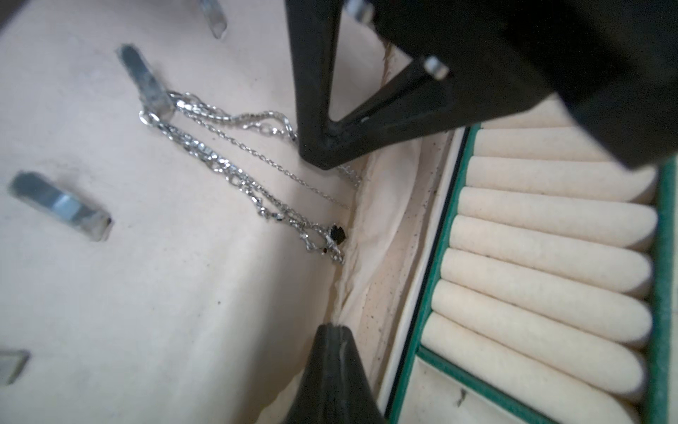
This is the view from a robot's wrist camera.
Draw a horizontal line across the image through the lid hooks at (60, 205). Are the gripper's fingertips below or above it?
below

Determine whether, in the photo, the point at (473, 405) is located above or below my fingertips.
below

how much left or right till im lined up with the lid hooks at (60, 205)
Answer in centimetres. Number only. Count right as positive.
-8.5

